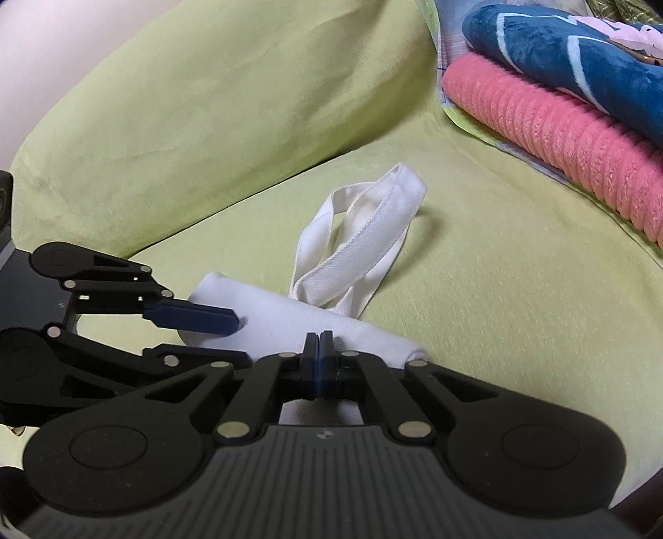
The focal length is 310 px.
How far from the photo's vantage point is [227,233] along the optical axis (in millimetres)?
463

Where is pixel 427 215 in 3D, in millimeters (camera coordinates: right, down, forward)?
(101, -52, 301)

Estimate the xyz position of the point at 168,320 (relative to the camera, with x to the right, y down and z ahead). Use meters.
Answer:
(-0.098, 0.033, 0.175)

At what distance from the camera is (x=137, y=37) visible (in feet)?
1.218

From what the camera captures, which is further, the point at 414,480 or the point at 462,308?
the point at 462,308

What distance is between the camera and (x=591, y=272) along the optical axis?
6.75 inches

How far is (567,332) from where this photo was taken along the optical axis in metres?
0.153

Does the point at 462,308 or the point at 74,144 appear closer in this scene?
the point at 462,308

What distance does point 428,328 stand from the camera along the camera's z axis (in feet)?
0.670

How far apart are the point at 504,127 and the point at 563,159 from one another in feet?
0.380

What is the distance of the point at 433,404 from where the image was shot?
7.1cm

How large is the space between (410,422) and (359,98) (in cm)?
52.1

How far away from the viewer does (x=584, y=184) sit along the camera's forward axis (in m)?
0.221

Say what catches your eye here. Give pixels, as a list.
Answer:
- bag (282, 319)
- handles (356, 232)

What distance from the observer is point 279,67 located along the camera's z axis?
0.426 metres

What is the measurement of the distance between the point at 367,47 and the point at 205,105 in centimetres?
28.7

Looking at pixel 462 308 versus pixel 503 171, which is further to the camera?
pixel 503 171

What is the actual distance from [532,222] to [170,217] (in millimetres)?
603
